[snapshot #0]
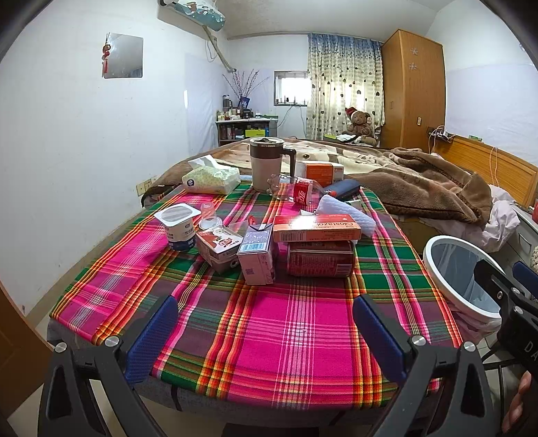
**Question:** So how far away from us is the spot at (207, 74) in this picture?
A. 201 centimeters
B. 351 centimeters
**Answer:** A

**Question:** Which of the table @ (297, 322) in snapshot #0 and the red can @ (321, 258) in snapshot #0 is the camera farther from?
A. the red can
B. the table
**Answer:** A

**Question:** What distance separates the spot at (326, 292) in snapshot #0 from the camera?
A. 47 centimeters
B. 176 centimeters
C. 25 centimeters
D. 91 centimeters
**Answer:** C

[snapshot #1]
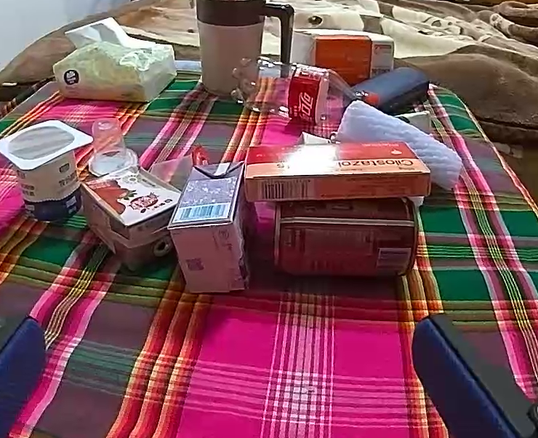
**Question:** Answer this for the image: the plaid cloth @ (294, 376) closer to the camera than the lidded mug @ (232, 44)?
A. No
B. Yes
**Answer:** B

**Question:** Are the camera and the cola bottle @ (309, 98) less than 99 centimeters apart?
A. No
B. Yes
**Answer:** B

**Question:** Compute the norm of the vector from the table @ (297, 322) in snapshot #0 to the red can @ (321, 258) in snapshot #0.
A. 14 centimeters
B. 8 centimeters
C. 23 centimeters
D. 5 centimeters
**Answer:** B

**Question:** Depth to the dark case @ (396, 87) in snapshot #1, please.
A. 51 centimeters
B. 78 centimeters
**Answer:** A

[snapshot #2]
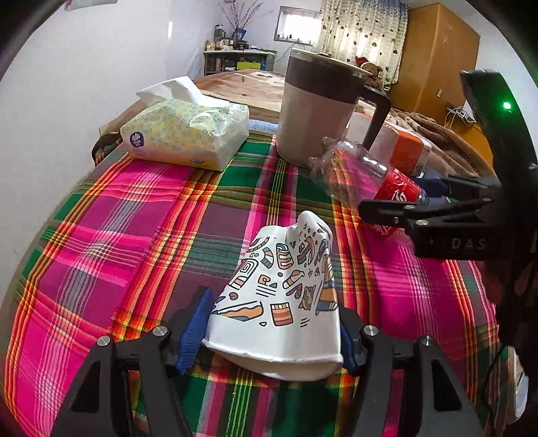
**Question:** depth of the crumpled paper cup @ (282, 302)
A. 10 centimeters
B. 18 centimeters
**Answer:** A

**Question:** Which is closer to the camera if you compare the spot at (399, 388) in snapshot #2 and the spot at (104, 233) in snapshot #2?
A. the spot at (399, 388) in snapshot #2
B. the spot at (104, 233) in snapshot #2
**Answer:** A

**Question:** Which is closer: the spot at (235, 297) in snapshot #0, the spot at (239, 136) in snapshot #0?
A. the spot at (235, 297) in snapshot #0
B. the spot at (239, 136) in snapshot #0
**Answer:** A

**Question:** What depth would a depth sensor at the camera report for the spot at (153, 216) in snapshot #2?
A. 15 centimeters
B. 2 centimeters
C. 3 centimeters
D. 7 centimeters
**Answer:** A

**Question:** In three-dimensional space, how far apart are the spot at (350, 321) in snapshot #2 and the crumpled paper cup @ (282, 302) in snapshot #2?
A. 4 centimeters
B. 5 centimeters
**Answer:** A

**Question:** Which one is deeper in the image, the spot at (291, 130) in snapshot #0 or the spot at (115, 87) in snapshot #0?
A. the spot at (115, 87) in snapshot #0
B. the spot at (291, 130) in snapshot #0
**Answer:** B

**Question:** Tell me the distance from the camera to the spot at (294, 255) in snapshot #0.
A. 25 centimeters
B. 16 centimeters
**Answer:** A

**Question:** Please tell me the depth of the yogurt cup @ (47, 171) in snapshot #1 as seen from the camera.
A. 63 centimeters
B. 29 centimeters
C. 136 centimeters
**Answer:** B

